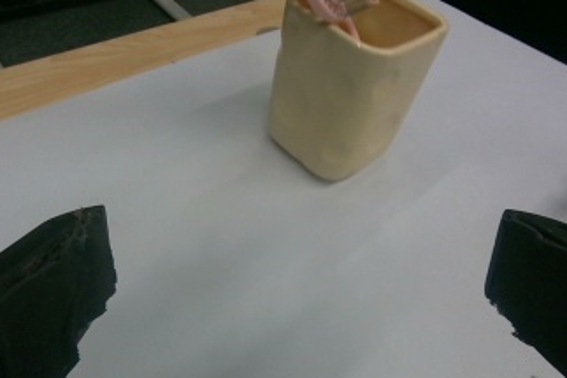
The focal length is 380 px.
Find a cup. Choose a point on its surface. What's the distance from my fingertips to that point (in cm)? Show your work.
Where the fingertips would meet: pixel (295, 233), depth ≈ 11.4 cm
Cup: pixel (348, 87), depth ≈ 22.1 cm
Ahead = object depth - fingertip depth = 22.1 - 11.4 = 10.7 cm
Right of the fingertips ≈ 4.0 cm
Down from the fingertips ≈ -7.8 cm
Straight-line distance = √(ahead² + right² + down²) = √(10.7² + 4.0² + (-7.8)²) = 13.8 cm
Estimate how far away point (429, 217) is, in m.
0.28
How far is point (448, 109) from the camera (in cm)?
37.0
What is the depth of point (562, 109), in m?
0.40
